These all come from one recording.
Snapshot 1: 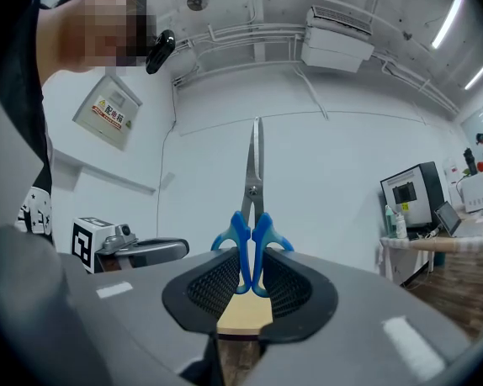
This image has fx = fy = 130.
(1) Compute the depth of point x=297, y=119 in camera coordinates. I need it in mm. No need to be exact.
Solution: Around 1125 mm
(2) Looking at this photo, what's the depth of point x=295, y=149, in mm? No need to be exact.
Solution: Around 1062 mm
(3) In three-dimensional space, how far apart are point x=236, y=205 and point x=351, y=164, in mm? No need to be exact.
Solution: Around 1138 mm
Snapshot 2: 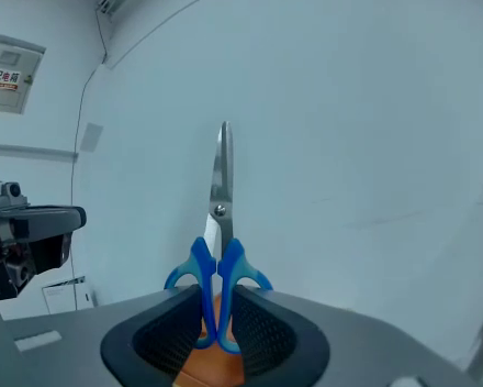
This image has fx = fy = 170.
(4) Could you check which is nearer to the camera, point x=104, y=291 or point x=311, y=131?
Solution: Point x=311, y=131
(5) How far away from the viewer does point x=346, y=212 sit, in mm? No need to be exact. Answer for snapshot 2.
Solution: Around 387 mm
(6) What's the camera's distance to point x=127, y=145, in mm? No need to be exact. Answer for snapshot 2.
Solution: Around 693 mm
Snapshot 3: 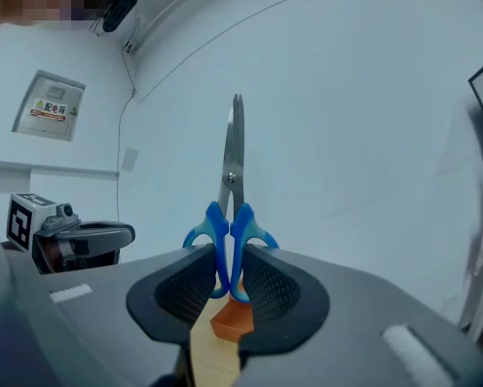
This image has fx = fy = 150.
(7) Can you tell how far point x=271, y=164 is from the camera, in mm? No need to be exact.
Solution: Around 570 mm
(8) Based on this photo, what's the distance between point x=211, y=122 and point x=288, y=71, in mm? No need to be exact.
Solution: Around 439 mm
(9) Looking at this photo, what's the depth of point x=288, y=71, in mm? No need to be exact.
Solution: Around 504 mm
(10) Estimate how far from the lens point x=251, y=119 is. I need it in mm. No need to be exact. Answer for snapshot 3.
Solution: Around 593 mm
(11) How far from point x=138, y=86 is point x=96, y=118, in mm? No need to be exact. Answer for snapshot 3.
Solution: Around 564 mm
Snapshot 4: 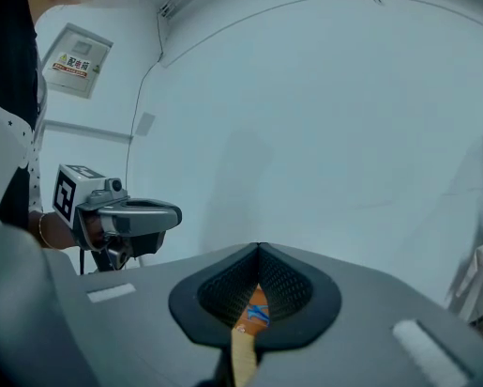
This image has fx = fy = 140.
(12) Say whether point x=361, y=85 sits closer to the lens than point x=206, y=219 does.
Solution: Yep
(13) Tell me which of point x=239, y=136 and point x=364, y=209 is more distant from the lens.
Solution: Point x=239, y=136
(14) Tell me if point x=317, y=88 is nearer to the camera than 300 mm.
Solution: Nope
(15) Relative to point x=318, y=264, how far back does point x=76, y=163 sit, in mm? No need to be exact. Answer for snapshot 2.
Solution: Around 369 mm
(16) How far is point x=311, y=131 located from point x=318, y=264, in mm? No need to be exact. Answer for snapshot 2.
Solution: Around 347 mm
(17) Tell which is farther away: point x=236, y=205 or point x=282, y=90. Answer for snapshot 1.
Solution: Point x=282, y=90
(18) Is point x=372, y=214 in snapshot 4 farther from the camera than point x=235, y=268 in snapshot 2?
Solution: Yep
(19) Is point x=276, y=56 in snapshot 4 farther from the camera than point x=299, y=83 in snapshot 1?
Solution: Nope
